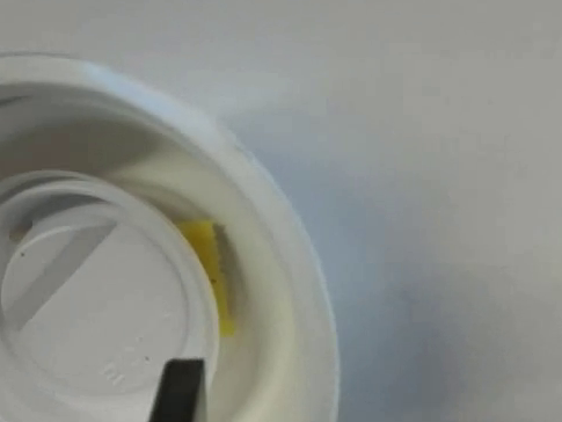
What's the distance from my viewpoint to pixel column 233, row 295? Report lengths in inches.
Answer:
That's 10.4 in.
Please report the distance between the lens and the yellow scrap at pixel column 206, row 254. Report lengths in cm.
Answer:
26.4 cm.
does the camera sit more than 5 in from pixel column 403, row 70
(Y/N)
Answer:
Y
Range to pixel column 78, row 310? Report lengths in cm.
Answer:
The depth is 28.4 cm.
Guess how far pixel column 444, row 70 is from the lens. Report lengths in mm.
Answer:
I'd estimate 236 mm.
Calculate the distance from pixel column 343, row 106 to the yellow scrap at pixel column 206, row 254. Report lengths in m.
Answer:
About 0.062 m apart.
